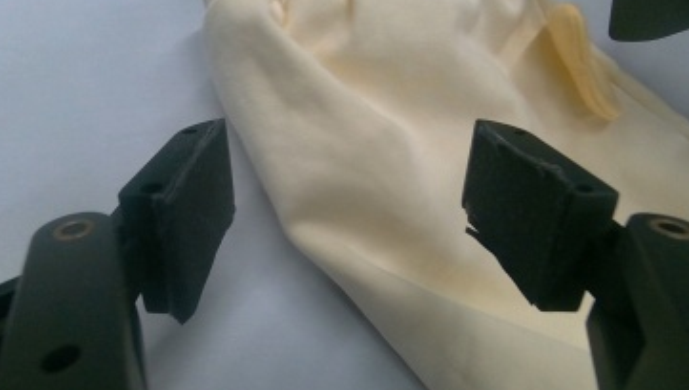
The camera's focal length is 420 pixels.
- Roughly how far is pixel (354, 211) from pixel (239, 281) in the actual scene?
A. 44 millimeters
B. 76 millimeters
- A.
- Roughly how far is pixel (630, 2) from pixel (249, 222) in the actual scene?
A. 46 millimeters
B. 80 millimeters
C. 138 millimeters
D. 239 millimeters
- C.
- Roughly how far is pixel (125, 165) from pixel (279, 102) in the actual scene?
A. 29 millimeters
B. 59 millimeters
C. 41 millimeters
- B.
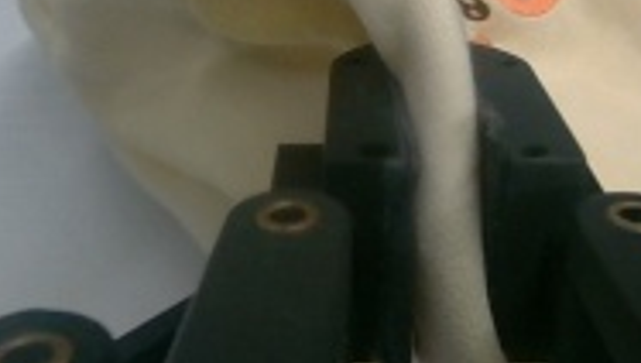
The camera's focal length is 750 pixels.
- Roughly how far is pixel (478, 316) from pixel (214, 306) in the actual scene?
A. 172 millimeters
B. 81 millimeters
C. 38 millimeters
D. 363 millimeters
- C.
- Roughly how far is pixel (145, 244) from pixel (351, 162) in the actual scene?
A. 125 millimeters
B. 58 millimeters
C. 27 millimeters
D. 12 millimeters
- A.
- Roughly how far is pixel (605, 42) from pixel (1, 35) in the actual scene?
A. 189 millimeters
B. 107 millimeters
- A.
